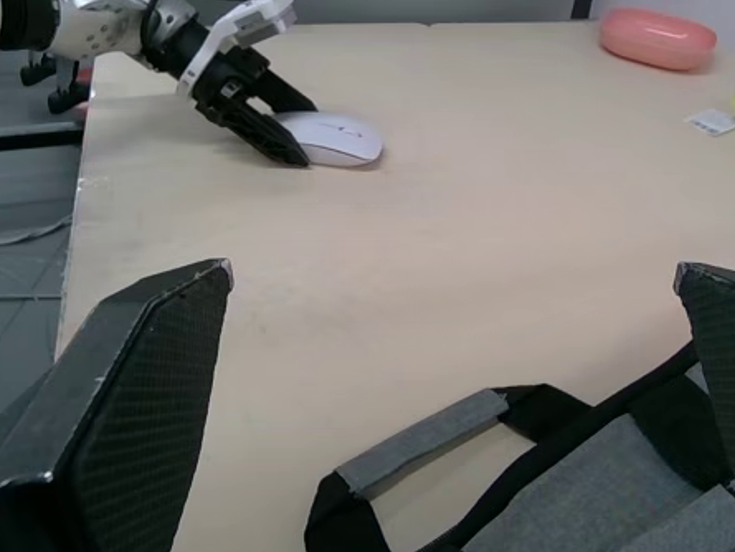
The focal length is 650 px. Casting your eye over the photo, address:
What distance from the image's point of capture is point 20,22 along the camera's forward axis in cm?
41.1

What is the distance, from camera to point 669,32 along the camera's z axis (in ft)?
2.53

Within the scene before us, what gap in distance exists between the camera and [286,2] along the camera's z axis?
1.573 ft

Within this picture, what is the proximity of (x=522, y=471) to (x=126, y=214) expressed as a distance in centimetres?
30.8

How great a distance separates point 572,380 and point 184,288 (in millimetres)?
306

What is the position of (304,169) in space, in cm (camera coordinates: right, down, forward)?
(-4.9, -8.3, 50.7)

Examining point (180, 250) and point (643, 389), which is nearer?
point (643, 389)

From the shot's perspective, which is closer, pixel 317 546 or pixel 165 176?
pixel 317 546

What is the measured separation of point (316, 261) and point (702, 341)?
0.34 meters

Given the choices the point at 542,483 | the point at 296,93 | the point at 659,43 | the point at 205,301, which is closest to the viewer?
the point at 205,301

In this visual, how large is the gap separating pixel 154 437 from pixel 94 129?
1.655ft

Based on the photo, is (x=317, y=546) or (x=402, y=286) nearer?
(x=317, y=546)

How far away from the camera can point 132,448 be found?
0.07 m

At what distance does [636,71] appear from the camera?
0.74 meters

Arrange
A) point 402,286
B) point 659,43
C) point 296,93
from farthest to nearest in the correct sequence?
point 659,43 > point 296,93 > point 402,286

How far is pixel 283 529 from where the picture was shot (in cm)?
28.1

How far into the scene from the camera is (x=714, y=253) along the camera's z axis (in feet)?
1.49

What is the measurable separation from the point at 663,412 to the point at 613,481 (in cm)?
4.8

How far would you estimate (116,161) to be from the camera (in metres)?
0.49

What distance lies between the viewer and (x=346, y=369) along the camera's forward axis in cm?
35.0

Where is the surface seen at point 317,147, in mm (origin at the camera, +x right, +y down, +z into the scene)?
(-40, -102, 514)

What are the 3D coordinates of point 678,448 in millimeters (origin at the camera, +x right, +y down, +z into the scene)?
(136, 76, 283)

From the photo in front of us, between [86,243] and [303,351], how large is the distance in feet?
0.54
